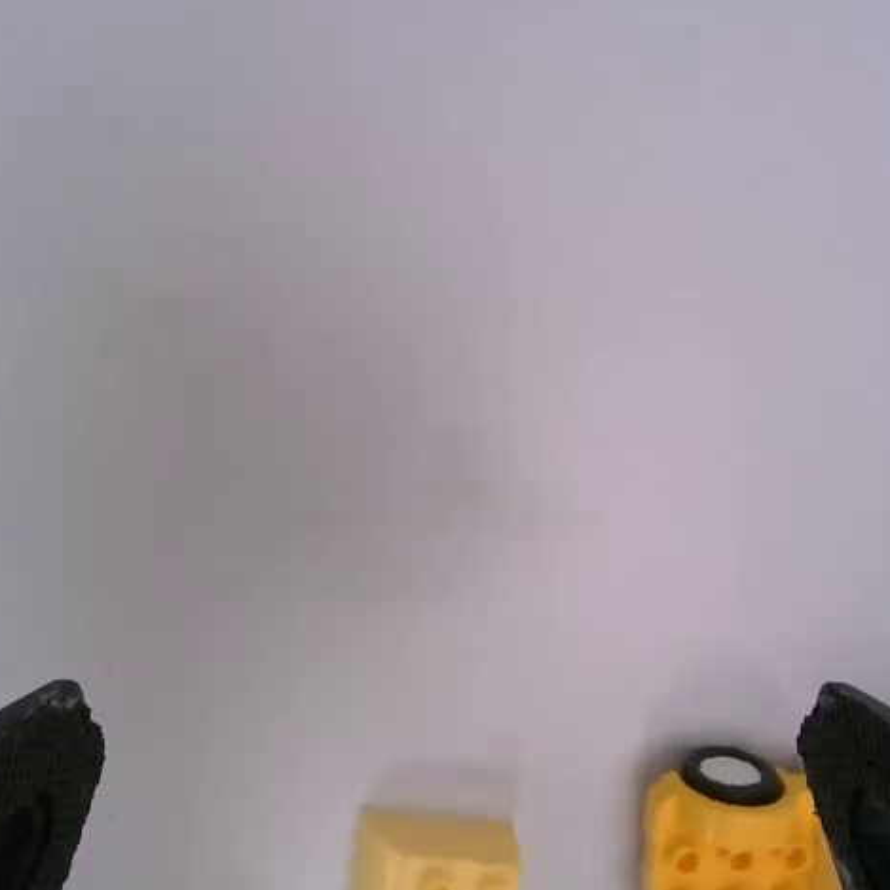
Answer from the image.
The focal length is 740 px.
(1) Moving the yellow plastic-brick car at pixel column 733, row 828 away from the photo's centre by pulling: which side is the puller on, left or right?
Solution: right
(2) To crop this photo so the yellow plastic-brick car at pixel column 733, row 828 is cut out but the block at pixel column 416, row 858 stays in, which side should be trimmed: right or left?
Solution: right
